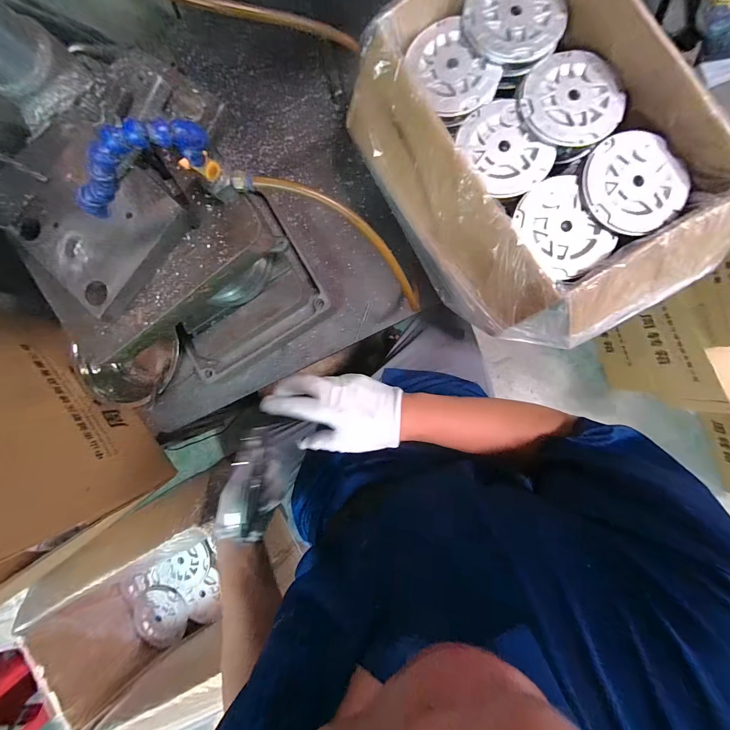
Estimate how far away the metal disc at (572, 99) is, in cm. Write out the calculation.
Endpoints: (517, 99), (626, 99)
Real size ≈ 14.9 cm
Size in the image = 626 - 517 = 109 px
Focal length ≈ 320 px
Depth = focal length × real size / size in the image = 320 × 14.9 / 109 = 43.7 cm
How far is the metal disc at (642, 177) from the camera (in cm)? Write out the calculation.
Endpoints: (580, 183), (691, 183)
Real size ≈ 14.9 cm
Size in the image = 691 - 580 = 111 px
Depth = focal length × real size / size in the image = 320 × 14.9 / 111 = 43.0 cm
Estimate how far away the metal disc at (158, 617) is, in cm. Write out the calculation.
Endpoints: (161, 585), (161, 649)
Real size ≈ 15.4 cm
Size in the image = 649 - 585 = 64 px
Depth = focal length × real size / size in the image = 320 × 15.4 / 64 = 77.0 cm
